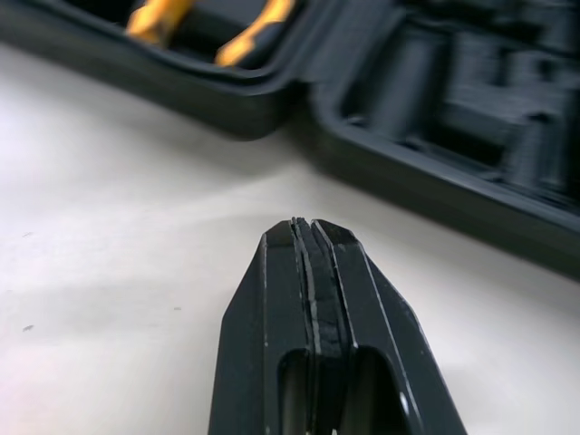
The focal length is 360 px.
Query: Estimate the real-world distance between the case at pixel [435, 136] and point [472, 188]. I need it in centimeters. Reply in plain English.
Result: The estimated distance from point [472, 188] to the case at pixel [435, 136] is 2.4 centimeters.
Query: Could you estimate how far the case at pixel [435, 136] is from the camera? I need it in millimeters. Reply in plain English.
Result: In this image, the depth of the case at pixel [435, 136] is roughly 115 millimeters.
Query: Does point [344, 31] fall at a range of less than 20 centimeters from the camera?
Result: yes
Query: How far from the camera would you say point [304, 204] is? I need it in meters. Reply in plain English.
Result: Point [304, 204] sits 0.119 meters from the camera.
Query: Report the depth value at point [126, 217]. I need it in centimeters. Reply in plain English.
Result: The z-distance from the camera to point [126, 217] is 12.3 centimeters.
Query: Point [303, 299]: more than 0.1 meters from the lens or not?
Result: no
